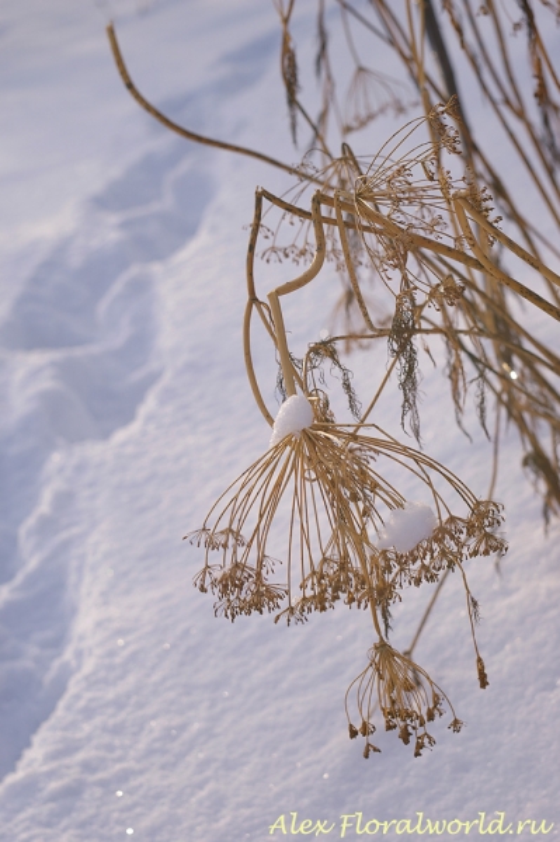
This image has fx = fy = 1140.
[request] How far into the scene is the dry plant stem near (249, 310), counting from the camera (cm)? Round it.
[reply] 44 cm
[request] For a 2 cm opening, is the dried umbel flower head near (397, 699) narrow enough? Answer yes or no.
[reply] no
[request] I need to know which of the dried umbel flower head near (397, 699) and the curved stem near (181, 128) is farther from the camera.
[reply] the curved stem
